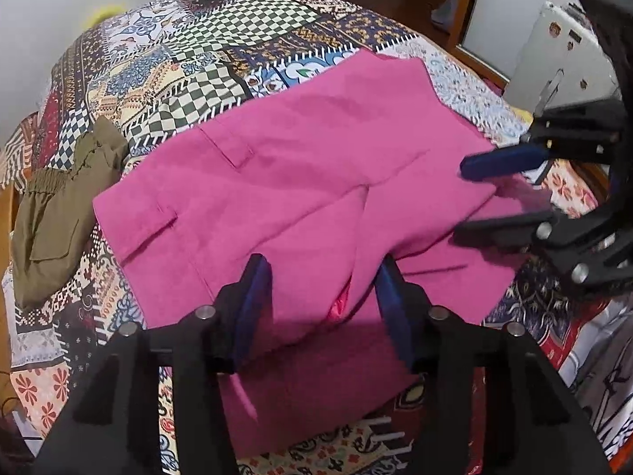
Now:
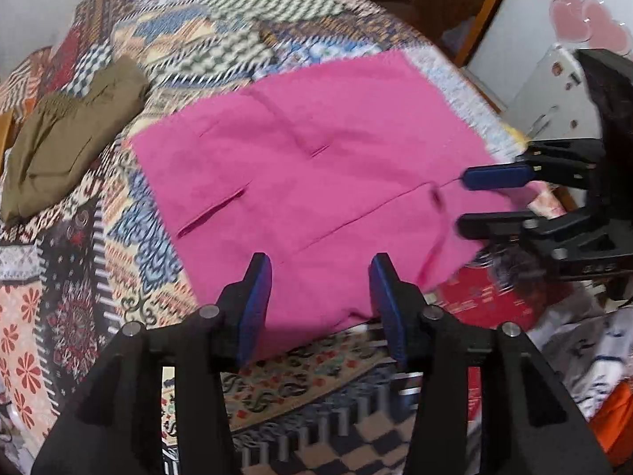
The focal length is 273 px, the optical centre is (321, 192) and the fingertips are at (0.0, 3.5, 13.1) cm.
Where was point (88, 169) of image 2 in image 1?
[83, 251]
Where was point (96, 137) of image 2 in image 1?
[83, 217]
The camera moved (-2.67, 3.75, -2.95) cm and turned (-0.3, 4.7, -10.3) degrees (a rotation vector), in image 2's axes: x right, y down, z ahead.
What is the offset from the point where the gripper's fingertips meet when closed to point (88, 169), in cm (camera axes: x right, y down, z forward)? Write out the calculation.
In image 1: (83, 251)
Lens distortion: too large to triangulate
Depth ≈ 20.6 cm
Right of the camera ≈ -24.4 cm
Down from the camera ≈ -2.3 cm
Offset = (right, down, depth) - fingertips = (-24.4, -2.3, 20.6) - (0.0, 3.5, 13.1) = (-24.4, -5.8, 7.5) cm
Would the fingertips close on that exact spot? no
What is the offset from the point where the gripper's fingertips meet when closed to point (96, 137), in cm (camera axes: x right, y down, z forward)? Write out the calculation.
In image 1: (83, 217)
Lens distortion: too large to triangulate
Depth ≈ 21.0 cm
Right of the camera ≈ -23.8 cm
Down from the camera ≈ -5.7 cm
Offset = (right, down, depth) - fingertips = (-23.8, -5.7, 21.0) - (0.0, 3.5, 13.1) = (-23.8, -9.2, 7.9) cm
Would the fingertips close on that exact spot? no
